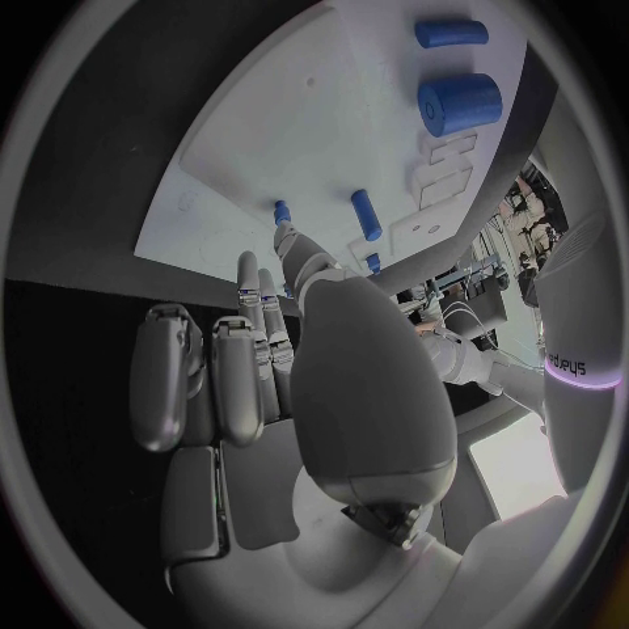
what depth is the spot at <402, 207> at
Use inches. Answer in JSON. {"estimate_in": 7.7}
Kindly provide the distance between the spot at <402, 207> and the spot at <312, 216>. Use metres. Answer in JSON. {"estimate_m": 0.125}
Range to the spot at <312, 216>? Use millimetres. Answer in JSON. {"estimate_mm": 174}
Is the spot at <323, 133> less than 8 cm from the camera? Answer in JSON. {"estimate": false}
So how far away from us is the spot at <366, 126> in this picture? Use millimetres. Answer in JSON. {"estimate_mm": 98}
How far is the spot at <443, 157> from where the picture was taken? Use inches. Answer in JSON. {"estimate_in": 4.5}
